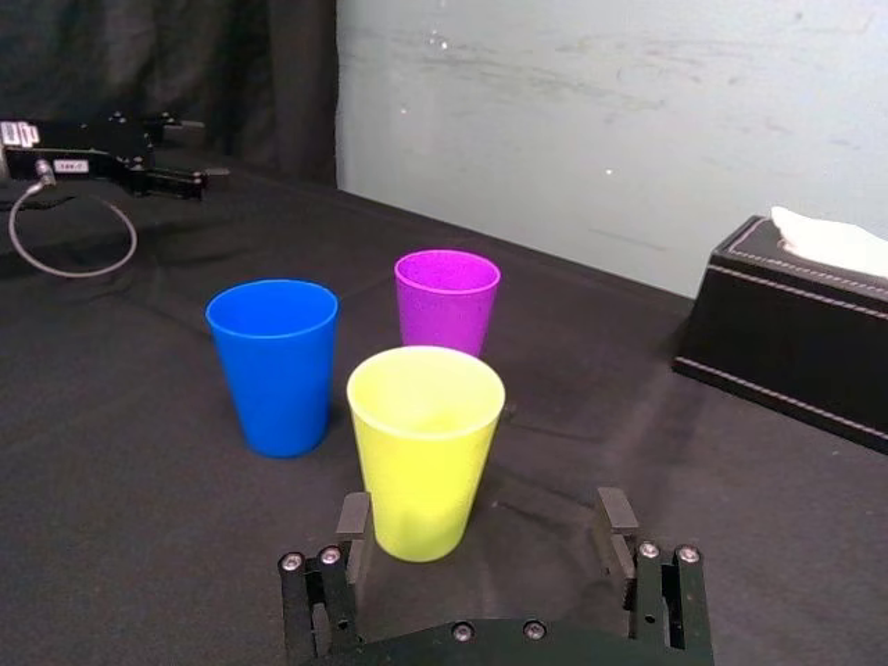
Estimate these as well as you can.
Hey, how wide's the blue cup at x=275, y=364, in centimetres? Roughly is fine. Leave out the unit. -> 6
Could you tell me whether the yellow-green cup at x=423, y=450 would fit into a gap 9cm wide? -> yes
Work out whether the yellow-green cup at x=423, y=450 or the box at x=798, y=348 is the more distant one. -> box
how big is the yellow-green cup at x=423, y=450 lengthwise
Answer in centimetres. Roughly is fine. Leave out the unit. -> 9
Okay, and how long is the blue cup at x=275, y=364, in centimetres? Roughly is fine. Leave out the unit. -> 9
